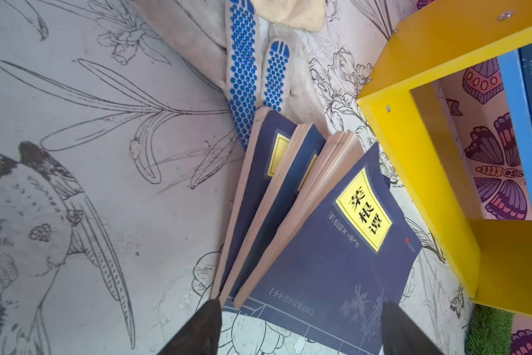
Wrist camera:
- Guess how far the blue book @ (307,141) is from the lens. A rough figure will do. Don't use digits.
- Seventeen centimetres
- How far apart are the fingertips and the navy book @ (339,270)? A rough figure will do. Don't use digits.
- Ten centimetres
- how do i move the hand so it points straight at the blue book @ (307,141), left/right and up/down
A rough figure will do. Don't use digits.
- One centimetre to the right, four centimetres up
